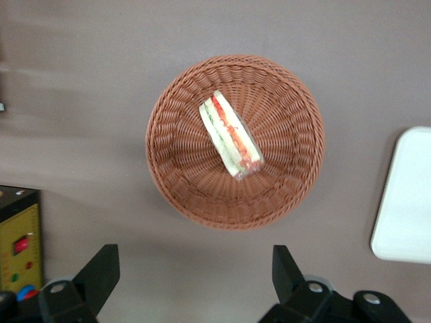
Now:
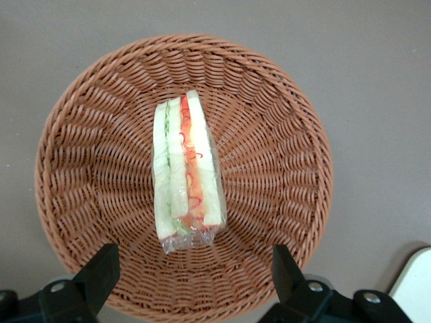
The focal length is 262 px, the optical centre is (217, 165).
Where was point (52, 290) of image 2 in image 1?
on the gripper
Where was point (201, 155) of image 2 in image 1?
[236, 128]
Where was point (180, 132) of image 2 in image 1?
[220, 119]
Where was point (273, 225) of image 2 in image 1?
[294, 152]
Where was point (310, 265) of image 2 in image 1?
[329, 170]
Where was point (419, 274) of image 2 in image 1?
[407, 150]
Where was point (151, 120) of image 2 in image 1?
[198, 117]
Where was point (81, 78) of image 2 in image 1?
[155, 110]
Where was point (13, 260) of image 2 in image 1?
[151, 226]
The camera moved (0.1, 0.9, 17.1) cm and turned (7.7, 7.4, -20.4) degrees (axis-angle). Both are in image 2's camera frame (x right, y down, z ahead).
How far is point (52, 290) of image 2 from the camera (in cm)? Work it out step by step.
Same point in image 1: it moves with the camera, so can't triangulate
Depth by eye ~ 10.1 cm
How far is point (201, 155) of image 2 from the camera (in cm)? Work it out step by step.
Same point in image 1: (236, 128)
Lens distortion: small
Corrected for the turn = (236, 128) rotated by (-7.7, -7.4, 20.4) degrees = (208, 166)
Shift in y = 166 - 155 = 11 px
Pixels from centre = 166 - 165 = 1 px
Depth = (focal length * move down - pixels from centre * move ahead) / shift = (262 * 0.9 - 1 * 17.1) / 11 = (235.8 - 17.1) / 11 = 218.7 / 11 = 19.9 cm
